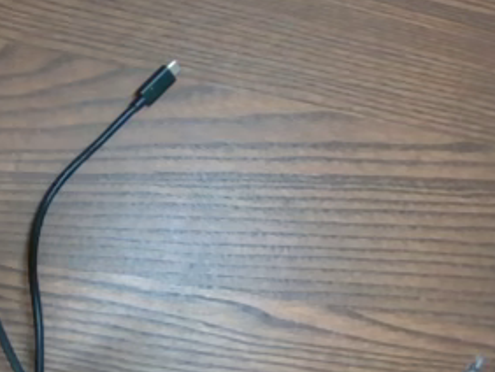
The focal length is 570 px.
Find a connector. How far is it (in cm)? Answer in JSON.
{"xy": [155, 85], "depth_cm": 33.2}
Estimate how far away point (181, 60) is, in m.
0.339
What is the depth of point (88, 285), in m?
0.308
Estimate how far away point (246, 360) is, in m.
0.320
